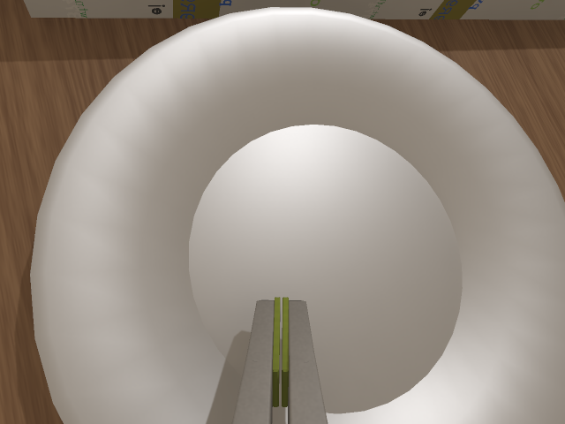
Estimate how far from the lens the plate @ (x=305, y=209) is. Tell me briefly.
The depth is 12.4 cm.
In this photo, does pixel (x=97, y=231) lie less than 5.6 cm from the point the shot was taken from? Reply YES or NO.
NO
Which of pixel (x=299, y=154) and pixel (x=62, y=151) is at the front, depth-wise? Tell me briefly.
Pixel (x=62, y=151) is nearer.
